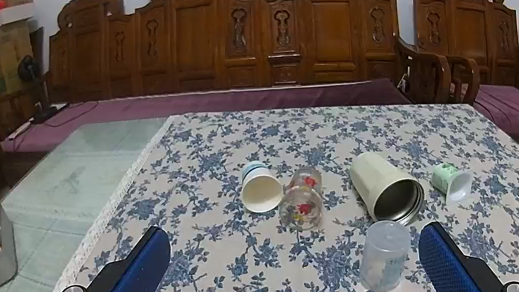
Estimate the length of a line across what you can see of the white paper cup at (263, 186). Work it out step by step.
Real span ≈ 6.7 cm
Endpoints: (241, 186), (281, 186)
Span in pixels = 281 − 241 = 40 px
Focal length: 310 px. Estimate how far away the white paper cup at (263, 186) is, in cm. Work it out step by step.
Distance from the camera = focal length × real span / span in pixels = 310 × 6.7 / 40 = 51.9 cm
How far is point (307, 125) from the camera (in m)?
0.836
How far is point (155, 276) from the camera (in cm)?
9.6
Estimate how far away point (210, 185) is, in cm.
59.6
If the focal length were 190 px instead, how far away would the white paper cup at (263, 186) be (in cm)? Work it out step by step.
Distance from the camera = focal length × real span / span in pixels = 190 × 6.7 / 40 = 31.8 cm
